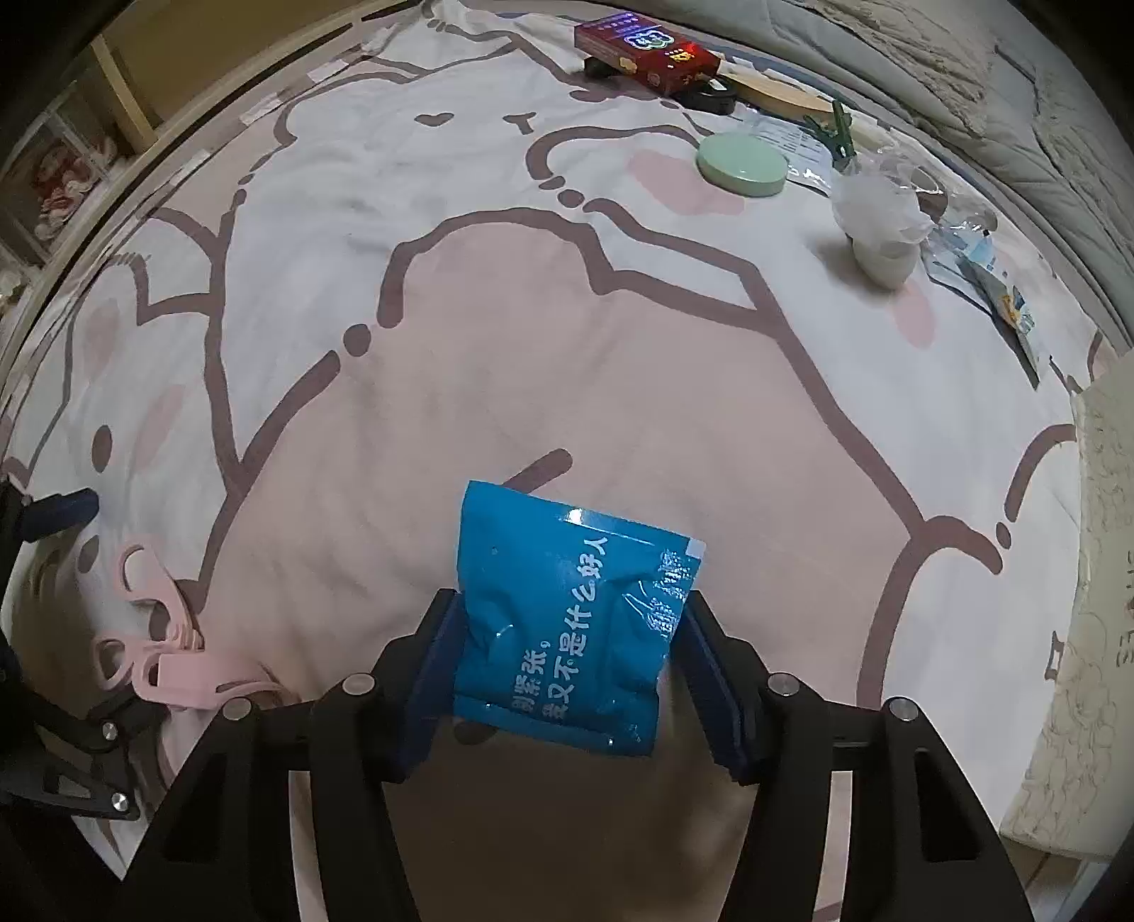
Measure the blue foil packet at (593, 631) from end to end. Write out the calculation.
Real size ≈ 5.1 cm
Edges: (464, 598), (668, 651)
Size in the image = √((668 − 464)² + (651 − 598)²) = 211 px
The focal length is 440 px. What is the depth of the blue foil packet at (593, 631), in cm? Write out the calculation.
Depth = focal length × real size ÷ size in the image = 440 × 5.1 ÷ 211 = 10.6 cm
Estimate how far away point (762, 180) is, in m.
0.158
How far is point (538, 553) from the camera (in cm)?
10.2
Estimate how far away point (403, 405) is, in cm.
12.5
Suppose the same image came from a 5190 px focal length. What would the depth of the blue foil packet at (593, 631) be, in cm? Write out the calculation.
Depth = focal length × real size ÷ size in the image = 5190 × 5.1 ÷ 211 = 125.4 cm
